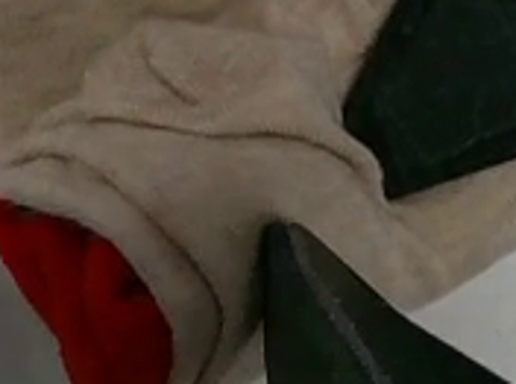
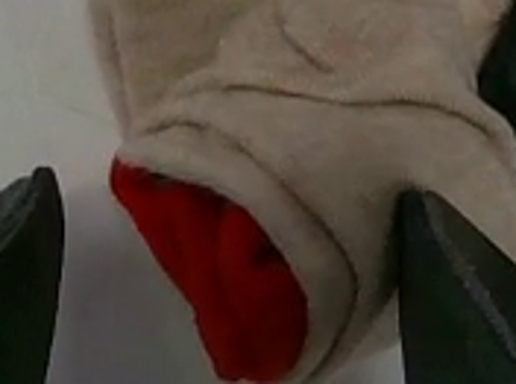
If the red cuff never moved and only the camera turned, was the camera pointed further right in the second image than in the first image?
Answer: no
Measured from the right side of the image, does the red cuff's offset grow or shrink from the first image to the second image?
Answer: shrink
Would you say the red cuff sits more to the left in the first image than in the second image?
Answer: yes
